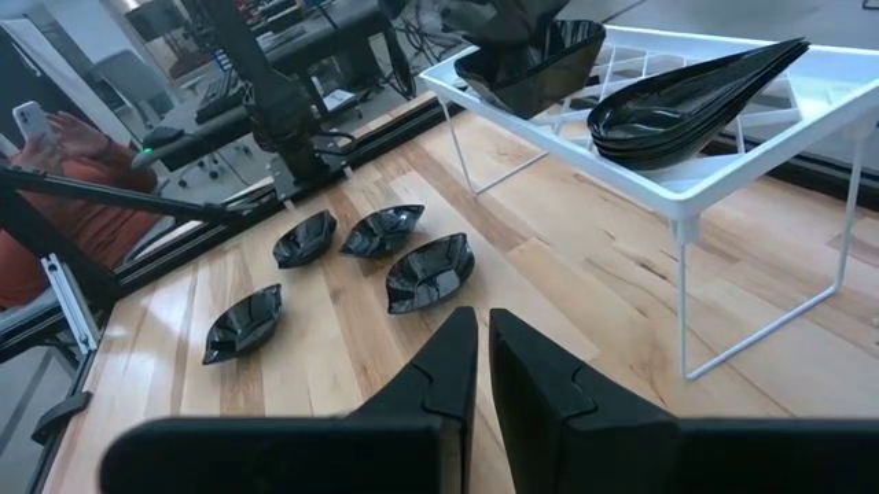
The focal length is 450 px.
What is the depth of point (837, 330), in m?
0.27
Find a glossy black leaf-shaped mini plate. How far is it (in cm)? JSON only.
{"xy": [242, 330], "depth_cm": 46.6}
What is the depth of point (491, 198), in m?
0.51
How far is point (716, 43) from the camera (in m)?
0.27
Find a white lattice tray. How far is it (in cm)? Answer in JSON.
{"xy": [819, 100], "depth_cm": 21.9}
